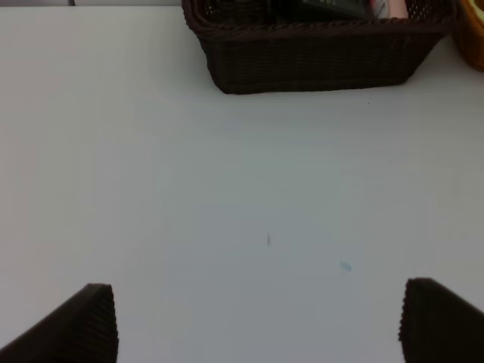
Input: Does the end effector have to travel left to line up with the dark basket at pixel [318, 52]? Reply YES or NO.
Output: NO
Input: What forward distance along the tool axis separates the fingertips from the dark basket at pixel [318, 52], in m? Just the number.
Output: 0.401
